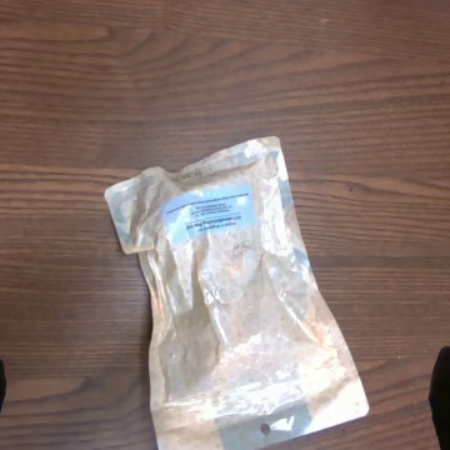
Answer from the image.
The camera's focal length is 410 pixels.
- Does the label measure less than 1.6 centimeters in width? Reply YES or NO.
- NO
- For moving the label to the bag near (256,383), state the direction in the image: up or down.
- down
